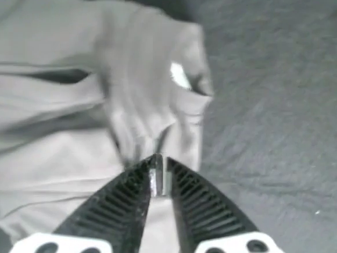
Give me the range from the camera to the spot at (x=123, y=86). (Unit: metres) 0.154 metres.
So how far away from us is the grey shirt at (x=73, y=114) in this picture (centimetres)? 15.9 centimetres from the camera.
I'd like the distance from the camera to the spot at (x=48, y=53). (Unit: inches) Estimated at 5.9 inches.
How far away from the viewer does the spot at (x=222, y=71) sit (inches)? Looks like 6.2 inches.
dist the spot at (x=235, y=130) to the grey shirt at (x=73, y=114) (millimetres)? 102 millimetres
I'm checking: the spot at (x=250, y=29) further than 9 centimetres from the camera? yes
